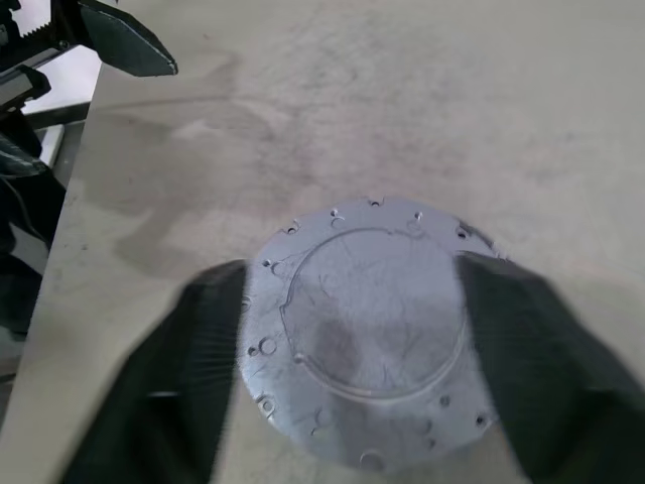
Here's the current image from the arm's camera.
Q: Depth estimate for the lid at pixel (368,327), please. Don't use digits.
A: twelve centimetres
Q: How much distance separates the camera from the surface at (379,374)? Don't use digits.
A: eleven centimetres
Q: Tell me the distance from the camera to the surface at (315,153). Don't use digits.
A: twenty-three centimetres
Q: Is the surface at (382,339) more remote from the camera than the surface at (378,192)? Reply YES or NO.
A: NO
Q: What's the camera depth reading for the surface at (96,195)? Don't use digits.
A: twenty-four centimetres
